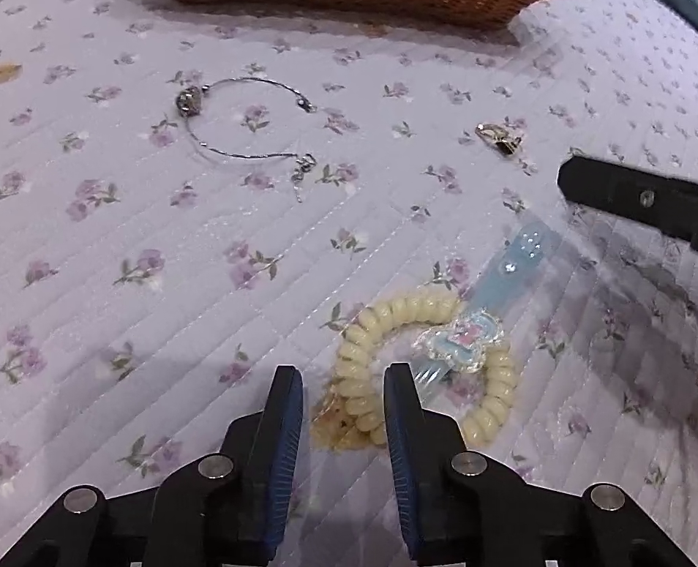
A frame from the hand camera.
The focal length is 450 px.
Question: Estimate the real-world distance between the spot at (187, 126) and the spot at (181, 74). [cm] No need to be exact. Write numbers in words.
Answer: four centimetres

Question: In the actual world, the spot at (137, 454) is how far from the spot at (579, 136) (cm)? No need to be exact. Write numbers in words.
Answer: twenty-six centimetres

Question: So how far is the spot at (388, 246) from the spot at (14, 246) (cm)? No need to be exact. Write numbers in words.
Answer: thirteen centimetres

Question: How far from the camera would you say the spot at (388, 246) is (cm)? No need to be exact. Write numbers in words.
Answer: sixteen centimetres

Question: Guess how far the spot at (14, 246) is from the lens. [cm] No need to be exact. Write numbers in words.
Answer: twelve centimetres

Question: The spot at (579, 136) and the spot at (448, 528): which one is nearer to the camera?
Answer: the spot at (448, 528)

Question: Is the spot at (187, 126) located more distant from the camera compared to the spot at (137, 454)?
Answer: yes

